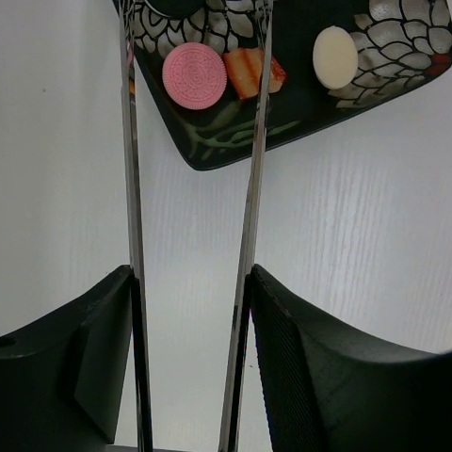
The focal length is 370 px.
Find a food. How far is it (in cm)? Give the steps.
Position in the image: (334, 52)
Endpoints: (335, 26), (335, 88)
Size in pixels = 88 - 26 = 62 px
True size ~ 3.9 cm
Depth = focal length * true size / size in pixels = 370 * 3.9 / 62 = 23.3 cm
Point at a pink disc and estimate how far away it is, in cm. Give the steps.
Position in the image: (194, 72)
Endpoints: (194, 42), (194, 109)
Size in pixels = 109 - 42 = 67 px
True size ~ 4.4 cm
Depth = focal length * true size / size in pixels = 370 * 4.4 / 67 = 24.3 cm
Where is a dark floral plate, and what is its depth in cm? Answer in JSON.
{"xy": [403, 38], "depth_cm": 24.0}
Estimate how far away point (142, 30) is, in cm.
24.1
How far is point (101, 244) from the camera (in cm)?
29.3
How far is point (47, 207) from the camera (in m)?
0.289
